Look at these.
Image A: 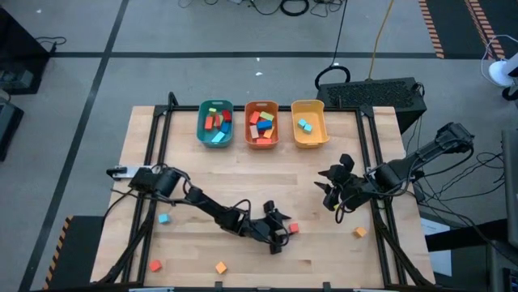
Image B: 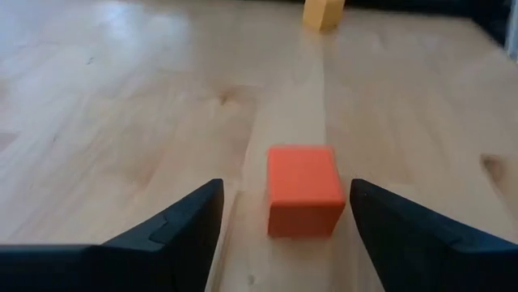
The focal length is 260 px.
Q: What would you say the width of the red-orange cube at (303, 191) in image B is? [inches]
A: Approximately 1.1 inches.
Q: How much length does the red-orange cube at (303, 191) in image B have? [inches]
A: My estimate is 1.6 inches.
